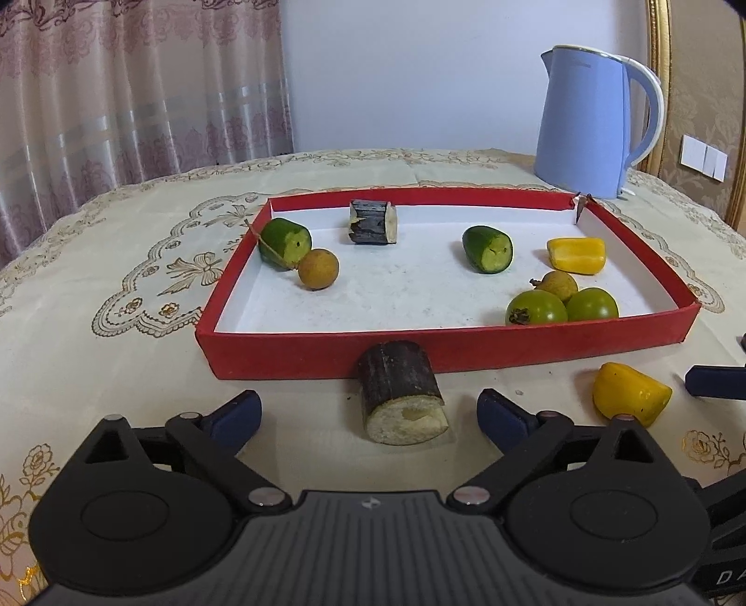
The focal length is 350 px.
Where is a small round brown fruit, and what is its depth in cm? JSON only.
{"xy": [320, 266], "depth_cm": 22.1}
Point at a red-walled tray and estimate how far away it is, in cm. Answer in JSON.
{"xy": [262, 352], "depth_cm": 15.8}
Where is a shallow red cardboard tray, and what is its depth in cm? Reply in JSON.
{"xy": [475, 348], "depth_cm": 15.9}
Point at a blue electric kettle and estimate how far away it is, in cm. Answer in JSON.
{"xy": [583, 152], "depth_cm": 39.9}
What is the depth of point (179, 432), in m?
0.081
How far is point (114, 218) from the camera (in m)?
0.416
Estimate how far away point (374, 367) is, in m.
0.144
